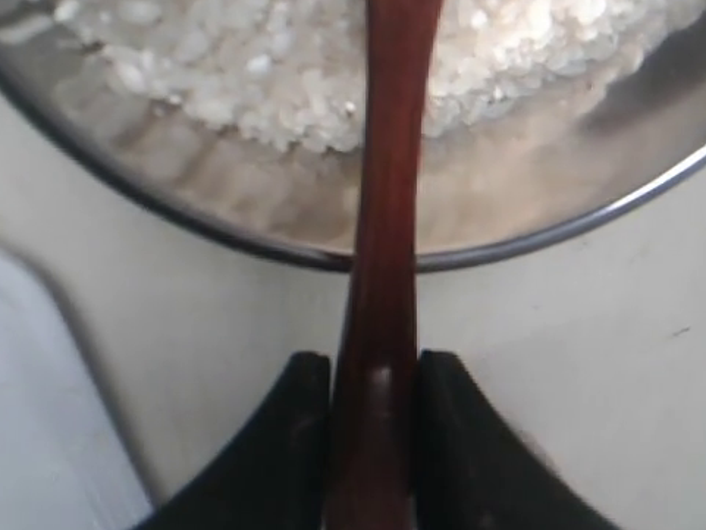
**Distance from camera: which is greater, the white tray at [0, 404] or pixel [637, 494]?**
pixel [637, 494]

**Looking at this photo, what's the depth of pixel [131, 502], in centimeters?**
22.9

**How much distance separates the camera from pixel [285, 328], in centimeters?**
20.5

